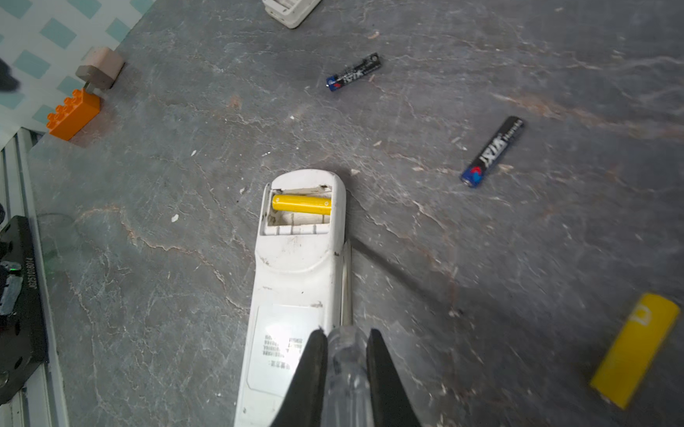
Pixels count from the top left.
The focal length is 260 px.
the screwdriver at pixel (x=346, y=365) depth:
7.8 cm
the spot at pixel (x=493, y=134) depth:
15.0 cm
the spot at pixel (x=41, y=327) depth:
26.2 cm
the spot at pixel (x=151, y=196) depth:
25.6 cm
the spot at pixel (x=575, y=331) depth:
11.6 cm
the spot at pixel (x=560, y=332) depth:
11.8 cm
